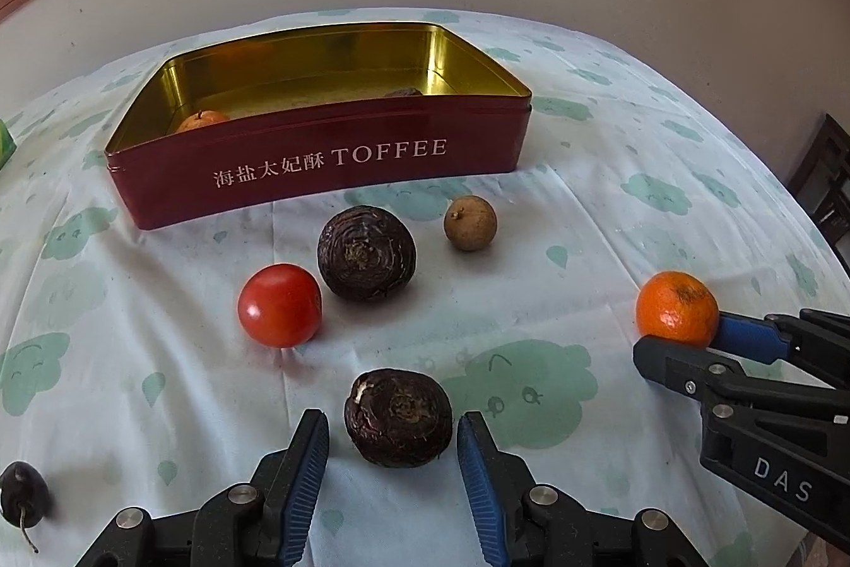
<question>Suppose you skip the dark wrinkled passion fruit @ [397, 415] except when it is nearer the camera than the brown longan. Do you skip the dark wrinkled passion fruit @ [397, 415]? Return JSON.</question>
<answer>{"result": "no"}</answer>
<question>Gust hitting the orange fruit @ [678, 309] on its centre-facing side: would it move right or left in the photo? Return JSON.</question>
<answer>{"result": "right"}</answer>
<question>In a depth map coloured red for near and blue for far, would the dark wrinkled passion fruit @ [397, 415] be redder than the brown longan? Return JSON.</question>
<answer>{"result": "yes"}</answer>
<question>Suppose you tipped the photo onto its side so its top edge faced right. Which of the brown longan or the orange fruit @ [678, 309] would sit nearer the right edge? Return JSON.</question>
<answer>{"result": "the brown longan"}</answer>
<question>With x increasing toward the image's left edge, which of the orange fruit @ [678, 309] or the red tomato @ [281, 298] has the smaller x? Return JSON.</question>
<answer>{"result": "the orange fruit"}</answer>
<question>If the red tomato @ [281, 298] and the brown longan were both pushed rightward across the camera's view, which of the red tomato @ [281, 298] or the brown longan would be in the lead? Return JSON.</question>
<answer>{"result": "the brown longan"}</answer>
